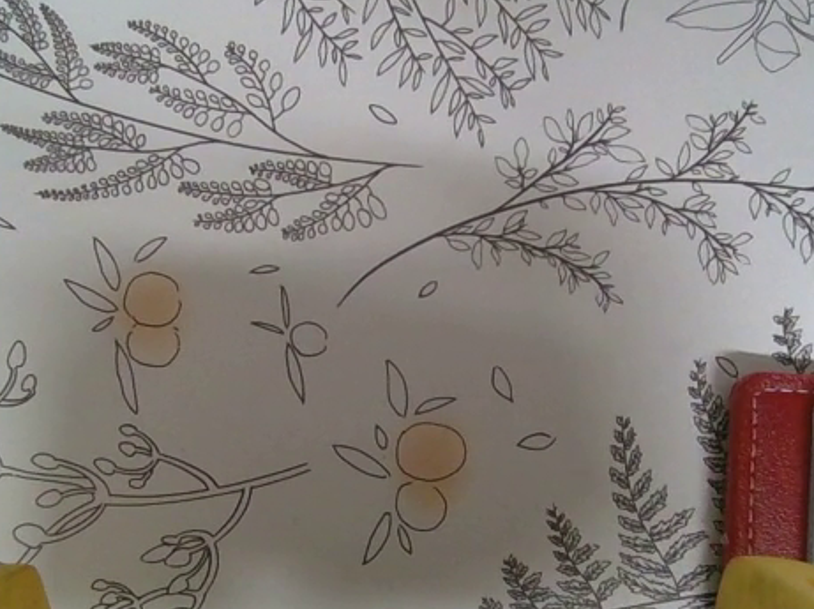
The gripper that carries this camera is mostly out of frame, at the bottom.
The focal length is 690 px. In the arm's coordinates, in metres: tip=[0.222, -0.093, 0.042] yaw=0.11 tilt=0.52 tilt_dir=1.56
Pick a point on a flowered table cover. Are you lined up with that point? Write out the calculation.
Flowered table cover: pixel (292, 278)
Spot straight below the gripper: (375, 540)
Offset right in the picture: about -0.015 m
Offset up in the picture: about 0.049 m
Picture right, in the arm's axes = (cos(yaw), sin(yaw)) = (cos(0.11), sin(0.11)) = (0.994, 0.110)
Picture up, in the arm's axes = (-sin(yaw), cos(yaw)) = (-0.110, 0.994)
Move = offset right * picture right + offset up * picture up = -0.015 * (0.994, 0.110) + 0.049 * (-0.110, 0.994) = (-0.020, 0.047) m
Goal = tip + move = (0.222, -0.093) + (-0.020, 0.047) = (0.202, -0.046) m
Length of the move = sqrt((-0.020)^2 + 0.047^2) = 0.051 m
Lined up (within 0.02 m)? 0.051 >= 0.02, so no
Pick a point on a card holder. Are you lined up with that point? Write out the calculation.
Card holder: pixel (770, 405)
Spot straight below the gripper: (375, 540)
Offset right in the picture: about 0.071 m
Offset up in the picture: about 0.023 m
Picture right, in the arm's axes = (cos(yaw), sin(yaw)) = (cos(0.11), sin(0.11)) = (0.994, 0.110)
Picture up, in the arm's axes = (-sin(yaw), cos(yaw)) = (-0.110, 0.994)
Move = offset right * picture right + offset up * picture up = 0.071 * (0.994, 0.110) + 0.023 * (-0.110, 0.994) = (0.068, 0.031) m
Goal = tip + move = (0.222, -0.093) + (0.068, 0.031) = (0.290, -0.062) m
Length of the move = sqrt(0.068^2 + 0.031^2) = 0.075 m
Lined up (within 0.02 m)? 0.075 >= 0.02, so no
